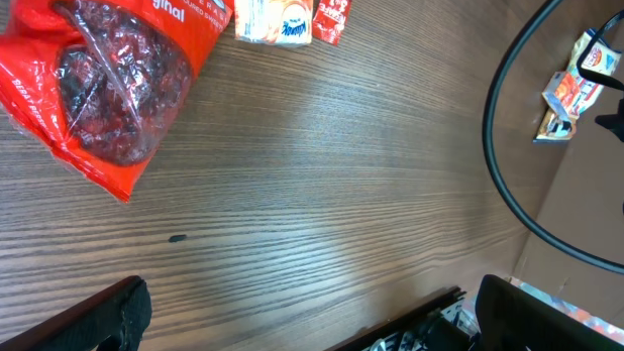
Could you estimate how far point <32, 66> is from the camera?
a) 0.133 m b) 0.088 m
a)
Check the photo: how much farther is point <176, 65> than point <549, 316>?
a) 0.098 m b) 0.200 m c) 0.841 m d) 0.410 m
a)
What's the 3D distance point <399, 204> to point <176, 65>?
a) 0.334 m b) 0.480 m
a)
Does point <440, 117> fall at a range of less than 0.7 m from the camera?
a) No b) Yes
b)
